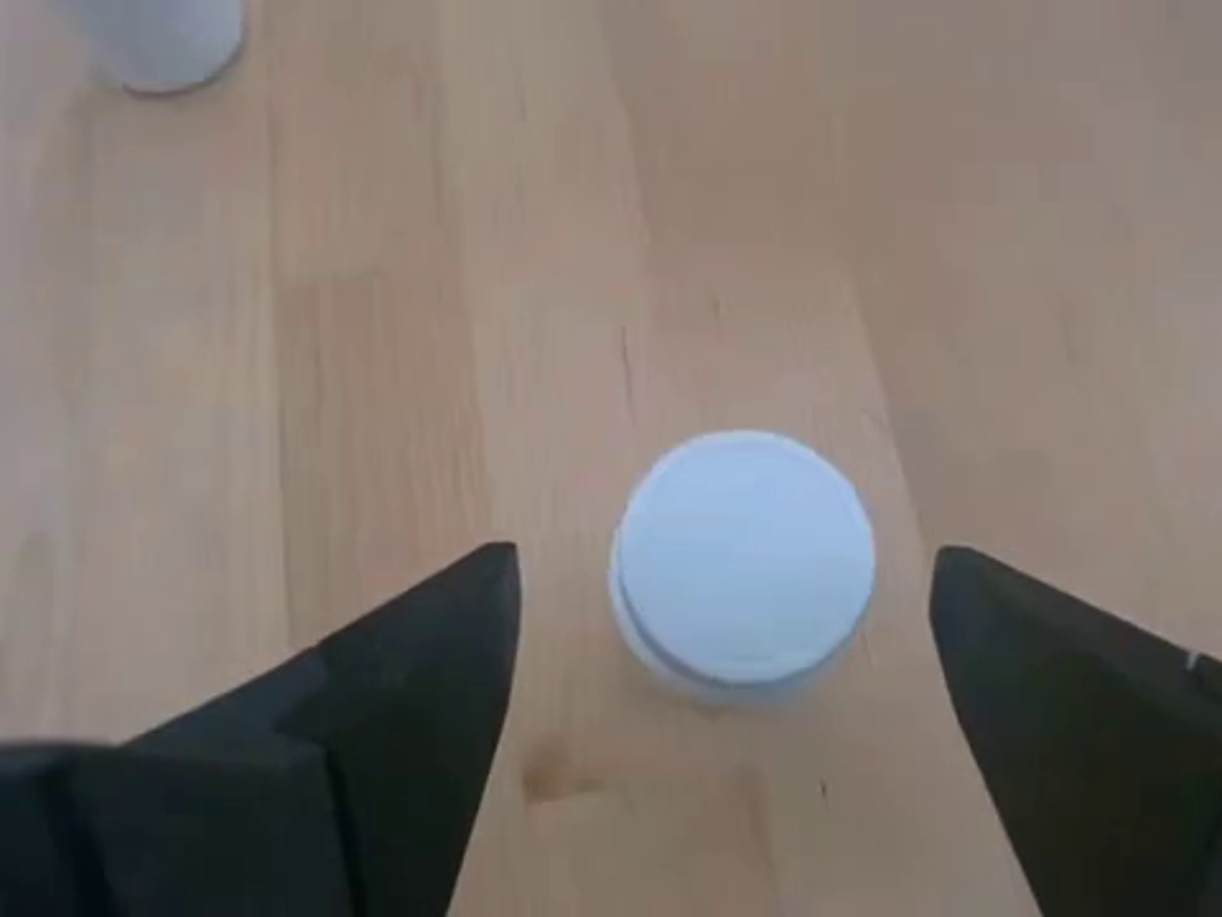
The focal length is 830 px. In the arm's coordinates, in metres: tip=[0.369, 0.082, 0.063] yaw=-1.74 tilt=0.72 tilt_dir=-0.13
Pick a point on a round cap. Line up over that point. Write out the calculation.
Round cap: at (742, 554)
Where the gripper would land: (729, 597)
Error right in the image ≈ 0.001 m
Error up in the image ≈ 0.004 m
Image right, in the arm's axes = (cos(yaw), sin(yaw)) = (cos(-1.74), sin(-1.74)) = (-0.168, -0.986)
Image up, in the arm's axes = (-sin(yaw), cos(yaw)) = (0.986, -0.168)
Move = error right × image right + error up × image up = 0.001 × (-0.168, -0.986) + 0.004 × (0.986, -0.168) = (0.004, -0.002) m
Target = tip + move = (0.369, 0.082) + (0.004, -0.002) = (0.373, 0.080) m
Distance to move = √(0.004² + (-0.002)²) = 0.004 m
Lined up already (within 0.02 m)? 0.004 < 0.02, so yes
